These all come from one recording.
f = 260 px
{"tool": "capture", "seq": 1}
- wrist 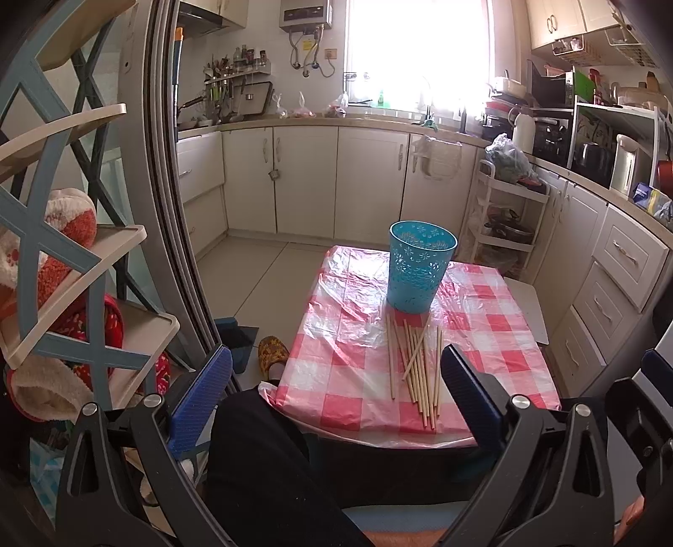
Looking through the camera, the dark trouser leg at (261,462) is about 240 millimetres away.
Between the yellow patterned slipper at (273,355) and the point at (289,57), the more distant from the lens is the point at (289,57).
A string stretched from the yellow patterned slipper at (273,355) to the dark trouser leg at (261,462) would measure 588 millimetres.
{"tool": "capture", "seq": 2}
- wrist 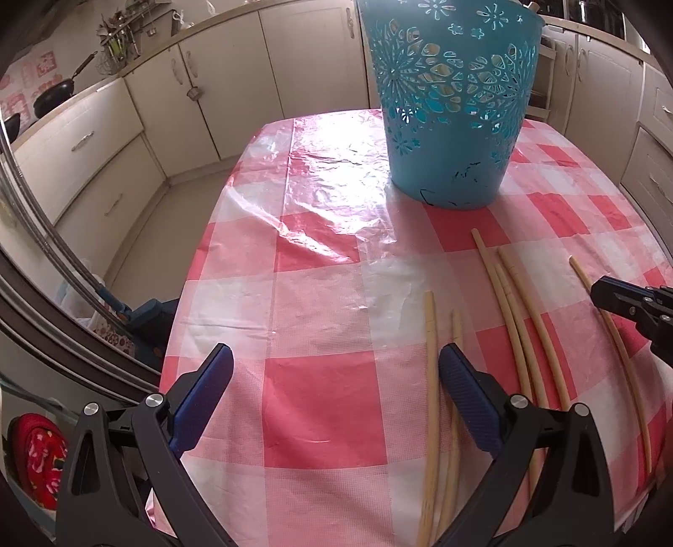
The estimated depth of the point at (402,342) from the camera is 124 millimetres.
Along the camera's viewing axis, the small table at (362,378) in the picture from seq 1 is 384 millimetres out.
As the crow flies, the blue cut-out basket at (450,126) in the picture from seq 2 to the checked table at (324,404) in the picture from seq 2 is 168 millimetres.
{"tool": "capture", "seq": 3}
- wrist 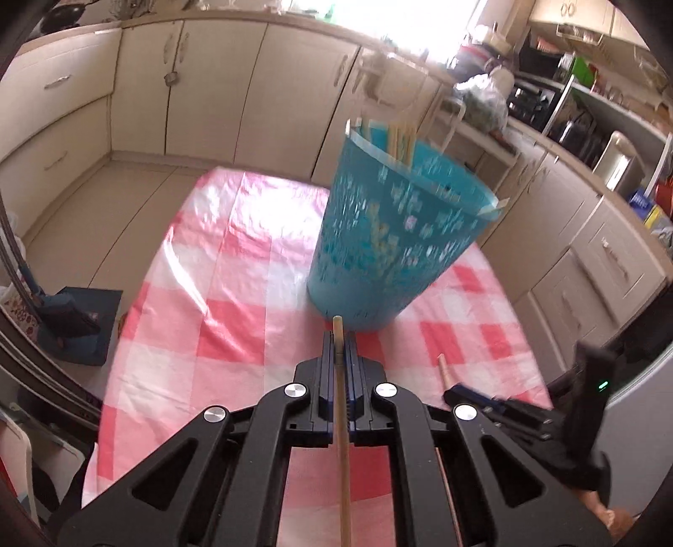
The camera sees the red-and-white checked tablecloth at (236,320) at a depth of 208 millimetres.
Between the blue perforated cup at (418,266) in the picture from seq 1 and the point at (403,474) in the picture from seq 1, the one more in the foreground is the blue perforated cup at (418,266) in the picture from seq 1.
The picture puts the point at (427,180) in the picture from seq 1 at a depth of 1262 millimetres.
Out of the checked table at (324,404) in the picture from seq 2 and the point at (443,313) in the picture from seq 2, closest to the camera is the checked table at (324,404) in the picture from seq 2.
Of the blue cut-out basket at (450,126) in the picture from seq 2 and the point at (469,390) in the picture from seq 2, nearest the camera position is the point at (469,390) in the picture from seq 2.
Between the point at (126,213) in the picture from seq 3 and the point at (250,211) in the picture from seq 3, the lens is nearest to the point at (250,211) in the picture from seq 3.
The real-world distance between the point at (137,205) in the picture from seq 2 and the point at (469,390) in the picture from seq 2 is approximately 1395 millimetres.
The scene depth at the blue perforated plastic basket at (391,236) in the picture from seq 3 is 156 millimetres.
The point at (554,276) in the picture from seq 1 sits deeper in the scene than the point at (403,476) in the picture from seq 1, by 328 millimetres.
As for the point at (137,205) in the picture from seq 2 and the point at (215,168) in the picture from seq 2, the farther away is the point at (215,168) in the picture from seq 2.
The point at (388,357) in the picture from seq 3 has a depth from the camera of 237 millimetres.
